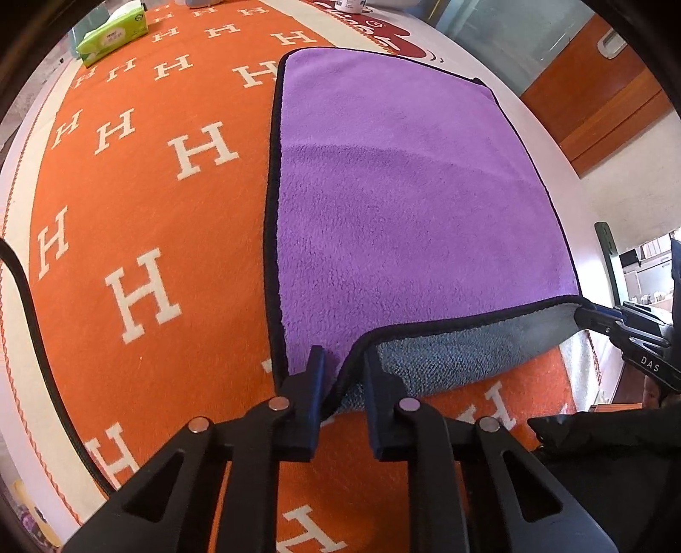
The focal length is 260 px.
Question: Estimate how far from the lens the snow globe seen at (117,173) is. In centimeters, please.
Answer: Not in this picture

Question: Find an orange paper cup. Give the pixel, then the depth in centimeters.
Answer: Orange paper cup not visible

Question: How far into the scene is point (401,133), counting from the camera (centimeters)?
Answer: 17.8

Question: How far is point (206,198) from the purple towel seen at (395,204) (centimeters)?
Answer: 12.0

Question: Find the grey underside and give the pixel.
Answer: (460,348)

